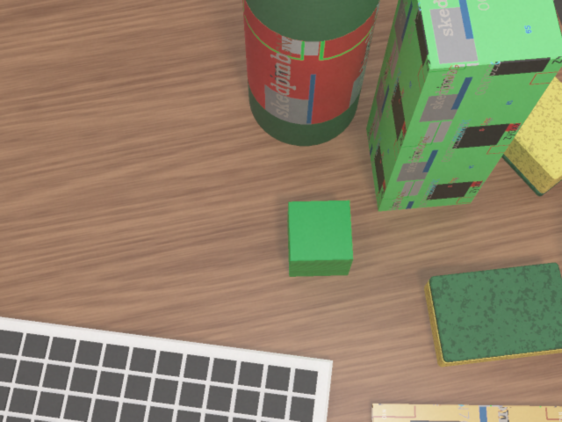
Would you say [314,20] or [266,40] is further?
[266,40]

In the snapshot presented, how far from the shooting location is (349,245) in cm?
56.6

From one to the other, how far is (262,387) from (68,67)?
30.3 cm

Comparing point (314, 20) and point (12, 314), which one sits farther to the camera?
point (12, 314)

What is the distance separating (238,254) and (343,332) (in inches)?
3.82

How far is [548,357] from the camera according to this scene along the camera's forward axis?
0.585 m

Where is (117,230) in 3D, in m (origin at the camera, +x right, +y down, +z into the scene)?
(-0.124, 0.015, 0.614)

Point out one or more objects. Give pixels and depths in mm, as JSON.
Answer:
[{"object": "block", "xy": [320, 238], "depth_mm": 568}]

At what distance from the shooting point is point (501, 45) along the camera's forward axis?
0.418 meters

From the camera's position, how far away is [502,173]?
2.074ft

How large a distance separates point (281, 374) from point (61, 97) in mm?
283

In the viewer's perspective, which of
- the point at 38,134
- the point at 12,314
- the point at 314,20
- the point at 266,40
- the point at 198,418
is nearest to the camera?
the point at 314,20

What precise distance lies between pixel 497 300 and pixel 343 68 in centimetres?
19.5

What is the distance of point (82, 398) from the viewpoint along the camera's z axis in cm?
55.6

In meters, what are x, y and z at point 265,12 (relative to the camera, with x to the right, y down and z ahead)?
(-0.009, -0.117, 0.482)

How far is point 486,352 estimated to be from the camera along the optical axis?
0.559m

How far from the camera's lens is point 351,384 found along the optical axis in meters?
0.578

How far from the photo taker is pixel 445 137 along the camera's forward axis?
1.636 feet
